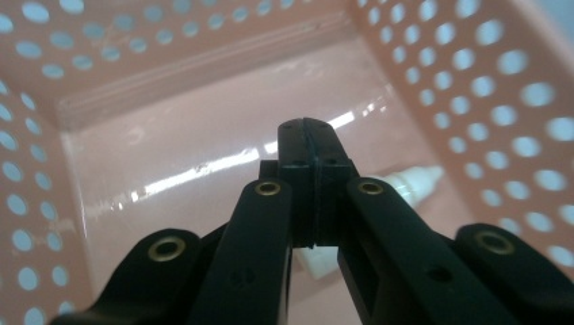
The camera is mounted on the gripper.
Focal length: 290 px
the basket floor seen at (169,169) z distance from camera (centimeters) = 16.3
pixel (473,65) z distance from camera (centimeters) = 12.7
the bottle seen at (414,182) z distance from camera (centimeters) = 14.2
